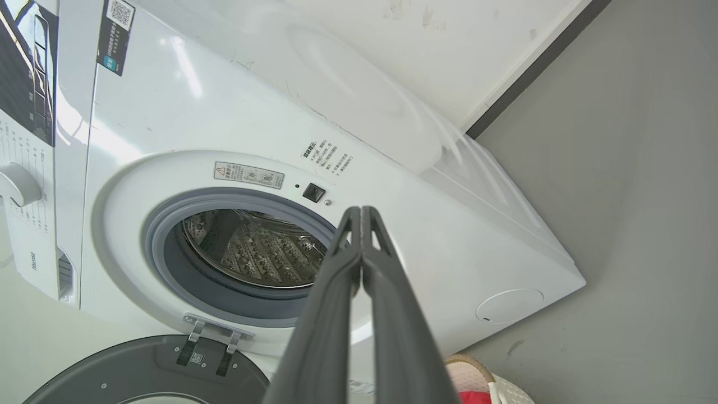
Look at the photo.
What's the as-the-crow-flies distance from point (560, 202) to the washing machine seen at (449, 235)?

36.8 cm

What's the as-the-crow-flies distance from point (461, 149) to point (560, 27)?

46.8 cm

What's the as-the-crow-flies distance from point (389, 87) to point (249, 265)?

54.9 cm

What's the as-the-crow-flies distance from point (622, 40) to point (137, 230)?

103.6 cm

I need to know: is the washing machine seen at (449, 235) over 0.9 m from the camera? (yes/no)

no

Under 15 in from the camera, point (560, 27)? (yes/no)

no

